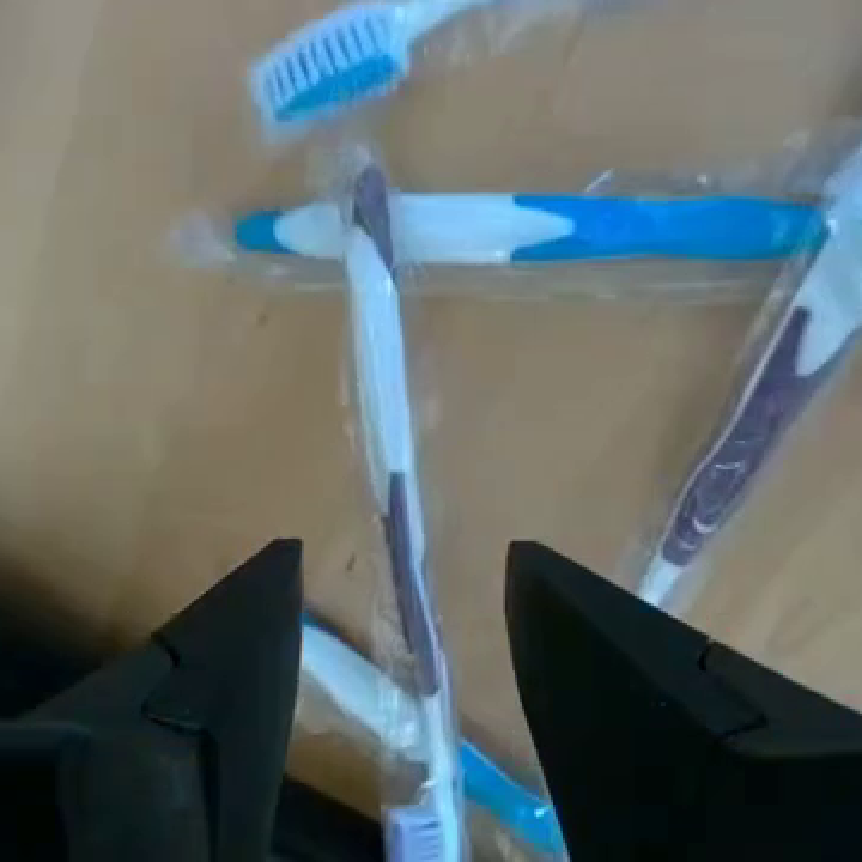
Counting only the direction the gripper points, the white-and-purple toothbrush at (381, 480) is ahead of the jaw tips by 6.0 centimeters.
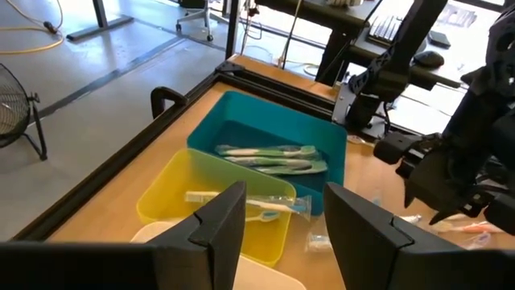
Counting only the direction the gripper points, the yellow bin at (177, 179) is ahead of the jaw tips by 26.1 centimeters.
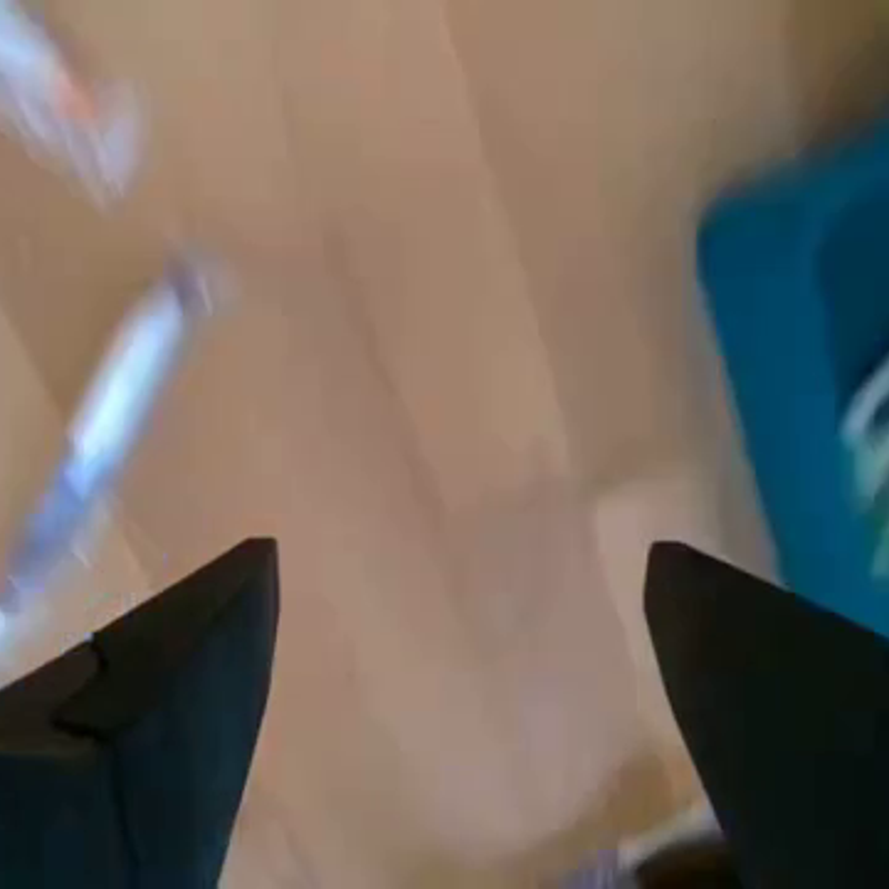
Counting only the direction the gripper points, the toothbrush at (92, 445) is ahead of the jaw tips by 11.8 centimeters.
